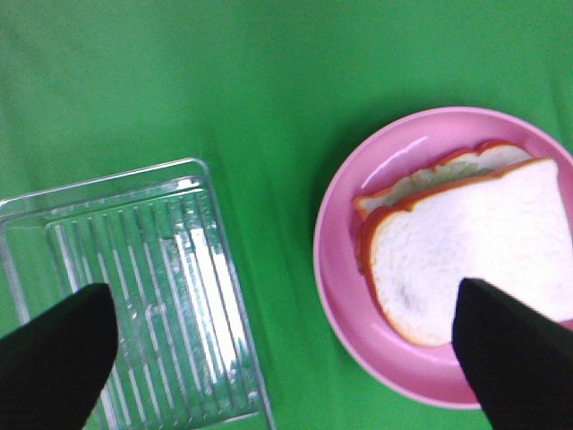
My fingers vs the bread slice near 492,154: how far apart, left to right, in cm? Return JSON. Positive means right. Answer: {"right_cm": 14.9}
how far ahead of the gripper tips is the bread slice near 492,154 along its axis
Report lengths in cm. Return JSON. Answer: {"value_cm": 19.8}
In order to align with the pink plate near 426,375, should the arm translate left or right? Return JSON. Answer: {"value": "right"}
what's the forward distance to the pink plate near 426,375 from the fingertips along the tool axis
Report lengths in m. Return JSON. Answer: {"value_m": 0.148}
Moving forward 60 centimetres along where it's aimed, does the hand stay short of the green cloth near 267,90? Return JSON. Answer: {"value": false}
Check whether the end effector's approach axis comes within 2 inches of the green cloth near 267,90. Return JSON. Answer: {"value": true}
